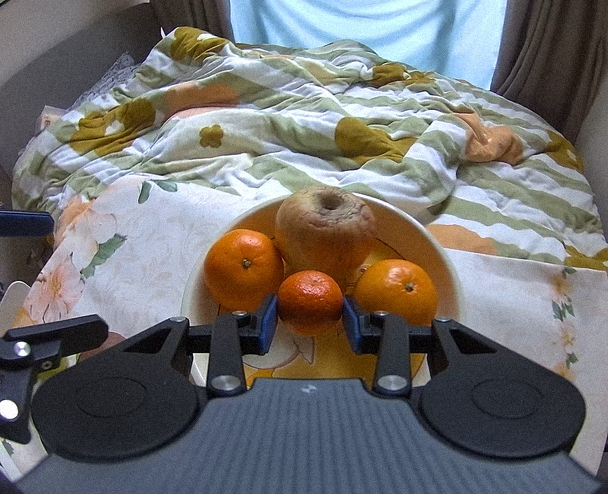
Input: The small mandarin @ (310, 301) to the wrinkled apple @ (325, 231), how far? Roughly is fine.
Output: 56 millimetres.
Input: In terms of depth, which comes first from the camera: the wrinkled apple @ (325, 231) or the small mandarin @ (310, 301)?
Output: The small mandarin.
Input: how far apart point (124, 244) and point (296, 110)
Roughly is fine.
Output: 549 millimetres.
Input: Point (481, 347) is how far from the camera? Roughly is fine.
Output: 69 millimetres.
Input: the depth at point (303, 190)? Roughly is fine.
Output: 200 millimetres.
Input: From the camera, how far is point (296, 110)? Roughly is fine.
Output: 667 millimetres.
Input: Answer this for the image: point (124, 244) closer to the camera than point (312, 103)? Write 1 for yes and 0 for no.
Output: 1
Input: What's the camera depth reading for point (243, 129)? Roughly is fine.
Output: 615 millimetres.
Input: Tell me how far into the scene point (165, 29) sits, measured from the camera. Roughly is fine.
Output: 1082 millimetres.
